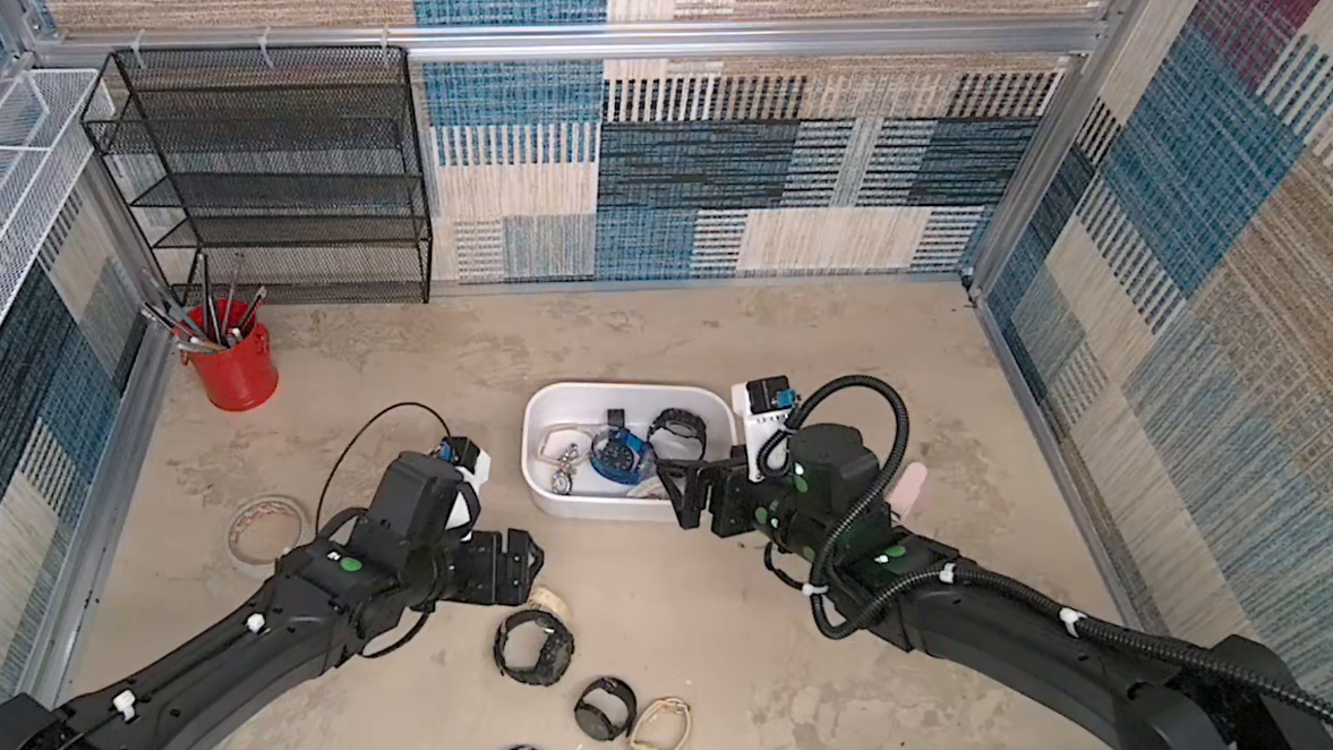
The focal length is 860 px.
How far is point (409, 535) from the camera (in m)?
0.666
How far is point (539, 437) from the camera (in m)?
1.016
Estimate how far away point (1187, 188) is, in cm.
86.8
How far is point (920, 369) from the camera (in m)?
1.144
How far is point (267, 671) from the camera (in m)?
0.528
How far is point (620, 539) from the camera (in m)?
0.980
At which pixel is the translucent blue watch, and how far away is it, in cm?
(625, 457), 103.7 cm
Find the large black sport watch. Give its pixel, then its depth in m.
(555, 658), 0.856 m
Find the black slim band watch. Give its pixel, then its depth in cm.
(606, 708), 86.4 cm
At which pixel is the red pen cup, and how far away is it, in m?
(236, 361), 1.061 m
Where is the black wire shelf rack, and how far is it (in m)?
(331, 194), 1.151 m
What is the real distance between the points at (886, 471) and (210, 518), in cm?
74.6
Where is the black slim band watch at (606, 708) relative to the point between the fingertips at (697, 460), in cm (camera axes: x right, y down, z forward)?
-9.4, 24.8, -1.7
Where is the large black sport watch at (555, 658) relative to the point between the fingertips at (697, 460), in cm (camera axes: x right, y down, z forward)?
-14.6, 19.5, -2.5
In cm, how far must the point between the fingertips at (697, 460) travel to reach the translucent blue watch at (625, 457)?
16.7
